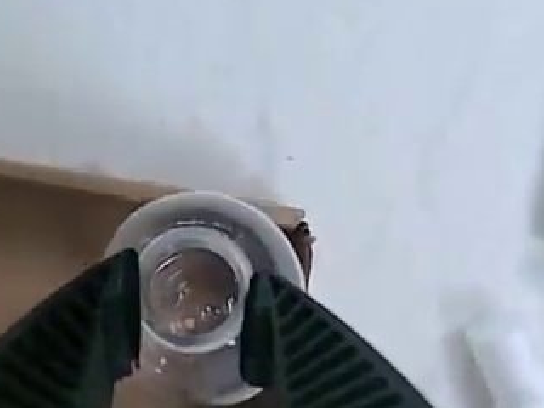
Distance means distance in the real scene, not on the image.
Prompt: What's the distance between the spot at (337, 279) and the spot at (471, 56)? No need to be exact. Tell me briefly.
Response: The distance is about 8 cm.

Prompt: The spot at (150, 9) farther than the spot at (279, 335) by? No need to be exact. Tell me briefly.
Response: Just about 12 cm.

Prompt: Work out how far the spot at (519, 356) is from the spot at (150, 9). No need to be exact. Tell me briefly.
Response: Somewhere around 16 cm.

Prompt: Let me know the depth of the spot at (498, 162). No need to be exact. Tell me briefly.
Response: 24 cm or so.

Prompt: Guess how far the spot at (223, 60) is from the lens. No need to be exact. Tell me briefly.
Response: Estimated at 24 cm.

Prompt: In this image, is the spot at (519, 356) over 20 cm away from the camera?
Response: Yes.

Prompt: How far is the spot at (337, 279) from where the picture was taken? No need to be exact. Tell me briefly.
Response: Somewhere near 24 cm.

